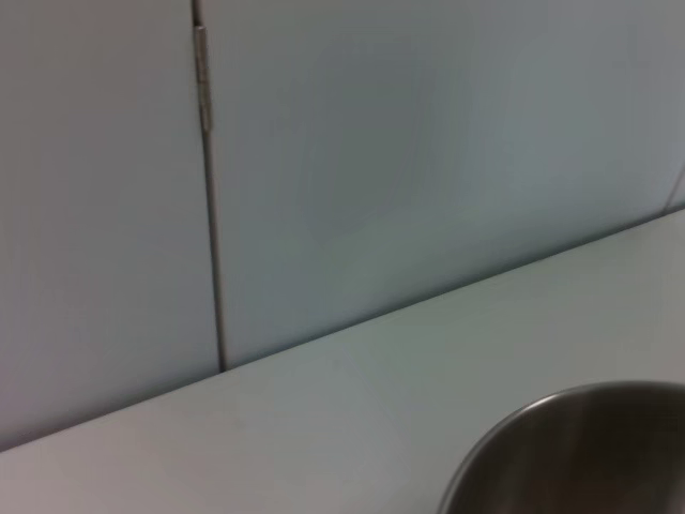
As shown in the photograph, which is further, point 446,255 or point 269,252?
point 446,255

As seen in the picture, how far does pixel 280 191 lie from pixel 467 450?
0.17 metres

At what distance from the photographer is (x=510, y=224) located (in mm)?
445

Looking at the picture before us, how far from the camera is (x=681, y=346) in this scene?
1.389 feet

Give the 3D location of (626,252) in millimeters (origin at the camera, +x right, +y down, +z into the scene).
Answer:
(221, -6, 499)

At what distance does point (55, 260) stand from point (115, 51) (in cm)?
9.7

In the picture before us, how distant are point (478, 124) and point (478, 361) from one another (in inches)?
5.61

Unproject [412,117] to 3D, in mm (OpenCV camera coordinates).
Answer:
(41, -76, 346)

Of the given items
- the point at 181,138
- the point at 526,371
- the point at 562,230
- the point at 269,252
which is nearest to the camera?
the point at 181,138

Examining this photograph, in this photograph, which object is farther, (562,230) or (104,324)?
(562,230)

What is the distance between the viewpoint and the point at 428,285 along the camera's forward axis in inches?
17.40

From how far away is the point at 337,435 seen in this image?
353 mm

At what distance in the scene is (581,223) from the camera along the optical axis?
0.49 metres

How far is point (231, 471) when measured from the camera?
0.33 metres

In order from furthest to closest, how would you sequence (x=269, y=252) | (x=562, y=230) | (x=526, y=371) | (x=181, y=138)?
1. (x=562, y=230)
2. (x=526, y=371)
3. (x=269, y=252)
4. (x=181, y=138)

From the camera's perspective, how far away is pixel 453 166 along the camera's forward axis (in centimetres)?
38.3

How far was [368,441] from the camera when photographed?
351 mm

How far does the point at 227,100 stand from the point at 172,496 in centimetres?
19.1

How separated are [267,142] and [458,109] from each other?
4.51 inches

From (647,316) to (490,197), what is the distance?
13.8 cm

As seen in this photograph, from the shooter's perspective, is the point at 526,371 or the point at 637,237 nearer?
the point at 526,371

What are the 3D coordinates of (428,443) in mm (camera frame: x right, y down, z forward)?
(50, 99, 353)

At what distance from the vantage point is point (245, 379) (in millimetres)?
378
